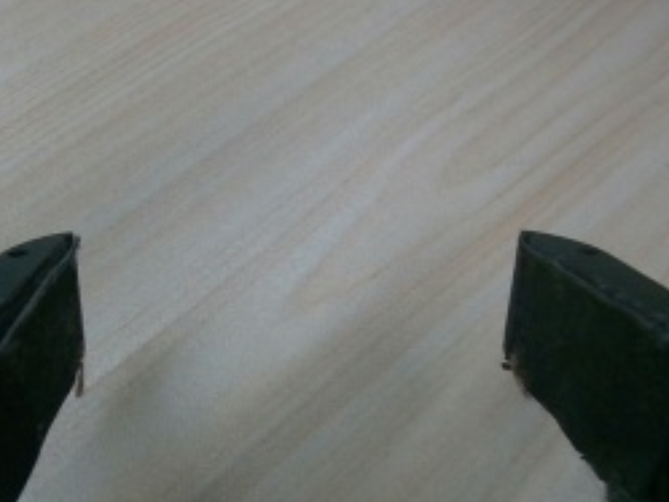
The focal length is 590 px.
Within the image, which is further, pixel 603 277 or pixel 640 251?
pixel 640 251

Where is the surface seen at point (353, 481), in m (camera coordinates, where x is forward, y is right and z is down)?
(0.114, 0.003, 0.043)

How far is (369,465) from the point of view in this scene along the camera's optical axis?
115 millimetres

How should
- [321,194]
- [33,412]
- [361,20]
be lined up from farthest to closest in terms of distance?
1. [361,20]
2. [321,194]
3. [33,412]

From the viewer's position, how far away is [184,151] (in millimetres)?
140

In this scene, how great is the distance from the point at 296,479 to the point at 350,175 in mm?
70

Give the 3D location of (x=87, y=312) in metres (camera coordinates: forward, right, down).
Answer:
(0.119, -0.053, 0.013)

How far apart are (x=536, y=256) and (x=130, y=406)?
79 millimetres

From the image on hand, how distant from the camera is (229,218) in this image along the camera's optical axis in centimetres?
13.4

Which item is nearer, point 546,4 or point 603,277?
point 603,277

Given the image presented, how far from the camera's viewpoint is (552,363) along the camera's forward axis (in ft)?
0.297

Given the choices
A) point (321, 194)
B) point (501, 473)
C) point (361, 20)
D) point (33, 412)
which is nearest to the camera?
point (33, 412)

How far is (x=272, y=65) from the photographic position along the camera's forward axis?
0.512ft

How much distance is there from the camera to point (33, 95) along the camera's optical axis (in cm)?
14.1

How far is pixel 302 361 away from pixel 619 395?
0.061m

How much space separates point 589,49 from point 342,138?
7.9cm

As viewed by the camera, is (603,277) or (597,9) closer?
(603,277)

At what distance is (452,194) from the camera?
14.5 cm

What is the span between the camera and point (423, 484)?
0.379 feet

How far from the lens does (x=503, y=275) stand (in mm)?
138

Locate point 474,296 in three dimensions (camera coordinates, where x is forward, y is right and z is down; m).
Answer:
(0.134, 0.030, 0.010)

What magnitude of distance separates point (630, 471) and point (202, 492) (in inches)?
2.75

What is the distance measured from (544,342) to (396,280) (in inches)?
1.79
